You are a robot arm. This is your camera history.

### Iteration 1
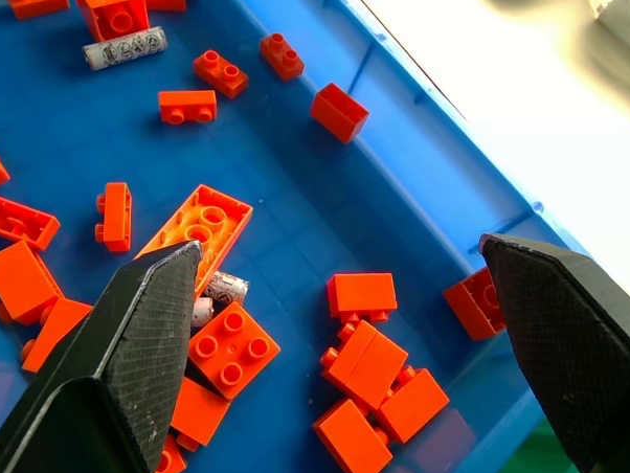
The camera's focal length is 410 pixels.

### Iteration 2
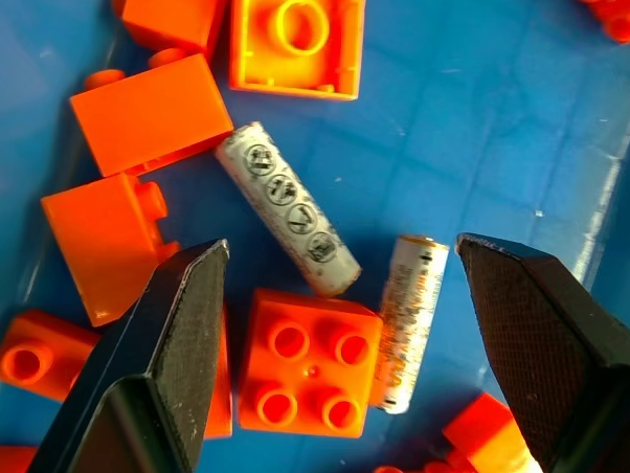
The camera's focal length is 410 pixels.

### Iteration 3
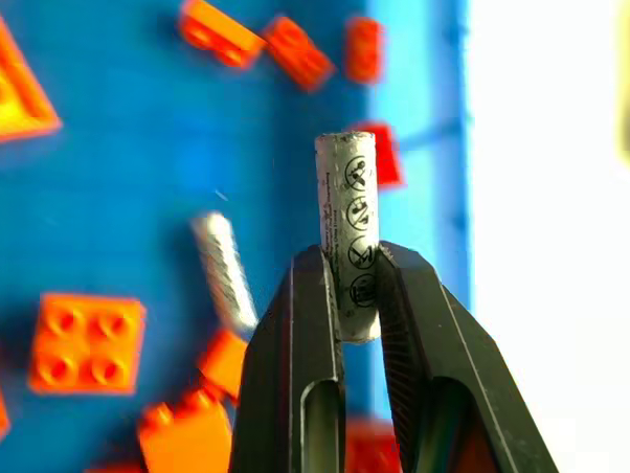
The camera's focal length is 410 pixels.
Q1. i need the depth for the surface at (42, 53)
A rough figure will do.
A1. ~14 cm

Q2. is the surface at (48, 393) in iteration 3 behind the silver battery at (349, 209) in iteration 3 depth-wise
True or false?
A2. true

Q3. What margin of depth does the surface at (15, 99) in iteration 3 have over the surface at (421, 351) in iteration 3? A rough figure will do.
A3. ~7 cm

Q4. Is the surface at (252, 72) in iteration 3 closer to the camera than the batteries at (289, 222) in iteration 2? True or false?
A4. false

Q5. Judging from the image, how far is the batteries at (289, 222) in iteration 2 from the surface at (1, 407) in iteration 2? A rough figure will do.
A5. ~9 cm

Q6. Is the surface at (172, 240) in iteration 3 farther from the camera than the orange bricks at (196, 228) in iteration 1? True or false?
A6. false

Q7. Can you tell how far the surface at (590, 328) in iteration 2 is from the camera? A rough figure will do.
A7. ~6 cm

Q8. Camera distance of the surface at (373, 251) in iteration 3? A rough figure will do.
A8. ~9 cm

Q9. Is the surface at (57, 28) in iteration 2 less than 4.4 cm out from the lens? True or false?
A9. false

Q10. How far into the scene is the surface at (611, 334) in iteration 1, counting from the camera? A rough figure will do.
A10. ~6 cm

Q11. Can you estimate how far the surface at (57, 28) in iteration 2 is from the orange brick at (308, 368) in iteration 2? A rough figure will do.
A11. ~10 cm

